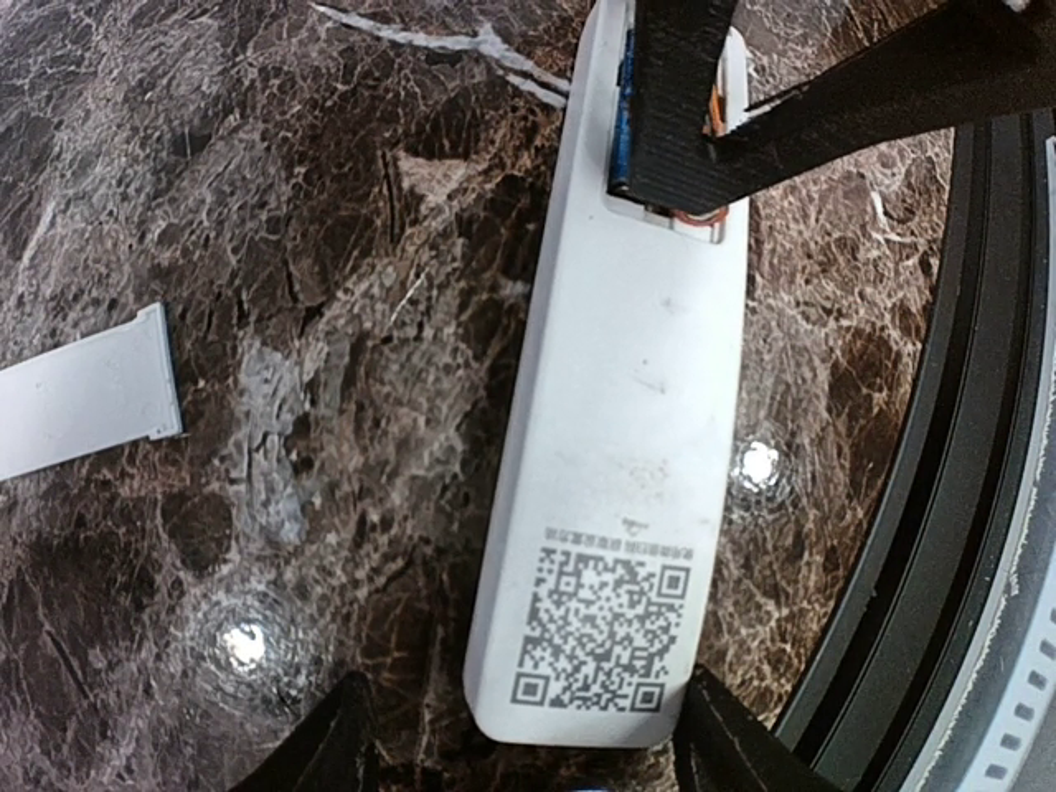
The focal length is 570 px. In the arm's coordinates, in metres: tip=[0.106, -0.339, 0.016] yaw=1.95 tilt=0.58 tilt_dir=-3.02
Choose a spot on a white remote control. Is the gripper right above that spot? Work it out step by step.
White remote control: pixel (636, 413)
Where the gripper would land: (527, 698)
Gap right in the image ≈ 0.015 m
Gap up in the image ≈ 0.050 m
Image right, in the arm's axes = (cos(yaw), sin(yaw)) = (cos(1.95), sin(1.95)) = (-0.370, 0.929)
Image up, in the arm's axes = (-sin(yaw), cos(yaw)) = (-0.929, -0.370)
Move = gap right × image right + gap up × image up = 0.015 × (-0.370, 0.929) + 0.050 × (-0.929, -0.370) = (-0.052, -0.005) m
Goal = tip + move = (0.106, -0.339) + (-0.052, -0.005) = (0.054, -0.344) m
Length of the move = √((-0.052)² + (-0.005)²) = 0.052 m
Lined up (within 0.02 m)? 0.052 ≥ 0.02, so no
